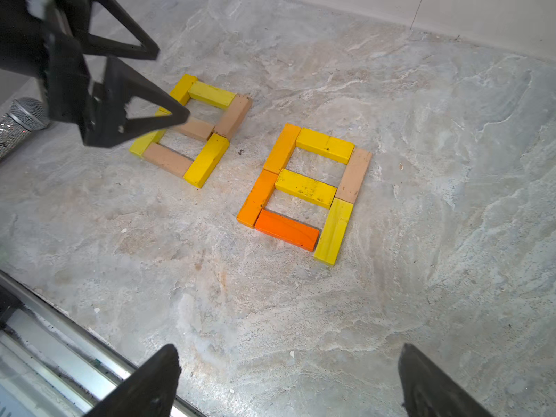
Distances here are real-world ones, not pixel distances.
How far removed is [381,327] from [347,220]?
0.135 m

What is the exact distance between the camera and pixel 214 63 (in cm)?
49.9

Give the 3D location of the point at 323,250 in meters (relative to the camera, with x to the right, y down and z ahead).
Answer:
(0.062, 0.055, 0.313)

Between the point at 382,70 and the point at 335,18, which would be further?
the point at 335,18

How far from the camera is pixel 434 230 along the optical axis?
0.323 m

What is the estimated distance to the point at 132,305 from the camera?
0.324m

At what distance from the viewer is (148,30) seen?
562 millimetres

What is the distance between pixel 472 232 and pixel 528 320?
11.2 cm

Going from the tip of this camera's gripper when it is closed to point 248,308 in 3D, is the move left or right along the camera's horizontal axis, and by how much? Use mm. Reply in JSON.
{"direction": "left", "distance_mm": 42}

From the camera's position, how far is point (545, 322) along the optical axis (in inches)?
10.56

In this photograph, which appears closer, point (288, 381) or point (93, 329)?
point (288, 381)

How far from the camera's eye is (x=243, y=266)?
0.331m

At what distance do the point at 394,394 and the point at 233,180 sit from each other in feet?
1.136

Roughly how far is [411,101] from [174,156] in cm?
42.0

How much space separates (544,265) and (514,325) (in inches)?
3.56

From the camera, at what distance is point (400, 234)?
12.82 inches

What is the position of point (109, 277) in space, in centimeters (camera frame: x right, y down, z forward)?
(-24.5, 9.4, 34.3)

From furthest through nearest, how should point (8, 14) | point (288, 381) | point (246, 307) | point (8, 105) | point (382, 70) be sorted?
point (8, 105), point (382, 70), point (246, 307), point (288, 381), point (8, 14)

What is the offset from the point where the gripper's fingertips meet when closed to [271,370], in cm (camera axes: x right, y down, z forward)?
(-1.1, 13.0, 18.5)

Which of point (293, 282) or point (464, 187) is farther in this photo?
point (464, 187)

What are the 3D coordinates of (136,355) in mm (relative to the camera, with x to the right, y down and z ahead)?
(-184, 179, 299)

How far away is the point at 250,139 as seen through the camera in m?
0.415

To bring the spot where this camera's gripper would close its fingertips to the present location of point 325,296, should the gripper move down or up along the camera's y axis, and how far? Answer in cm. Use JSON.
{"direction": "down", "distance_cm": 5.5}

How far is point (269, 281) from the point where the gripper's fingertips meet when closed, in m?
0.230

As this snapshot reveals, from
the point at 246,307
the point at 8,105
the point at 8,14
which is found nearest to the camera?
the point at 8,14

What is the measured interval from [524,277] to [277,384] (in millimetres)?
342

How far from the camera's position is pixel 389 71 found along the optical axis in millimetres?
447
